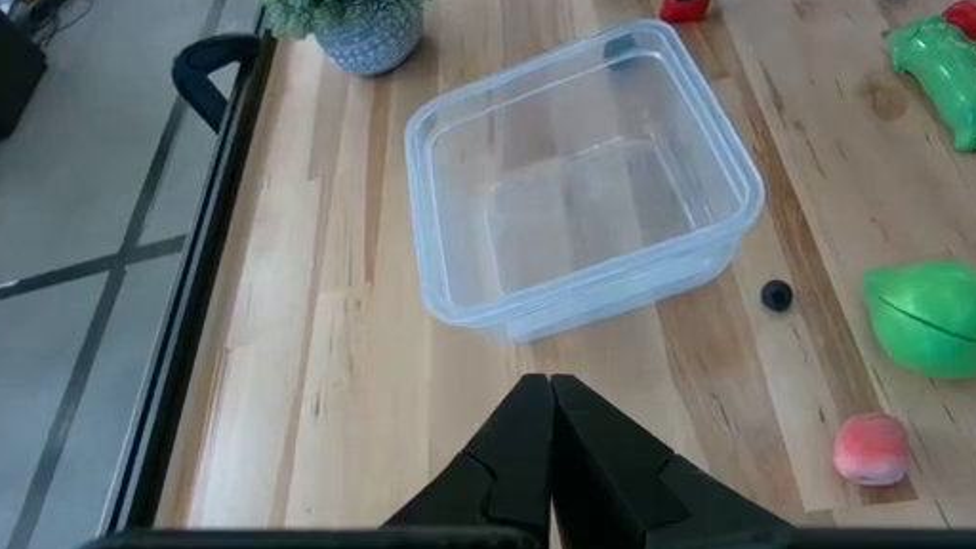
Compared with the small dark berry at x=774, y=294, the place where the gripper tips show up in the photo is lower.
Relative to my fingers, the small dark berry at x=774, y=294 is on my right.
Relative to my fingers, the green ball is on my right.
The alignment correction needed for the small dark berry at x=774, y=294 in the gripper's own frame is 13 centimeters to the right and 5 centimeters down.
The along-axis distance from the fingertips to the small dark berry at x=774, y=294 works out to 19 centimeters.
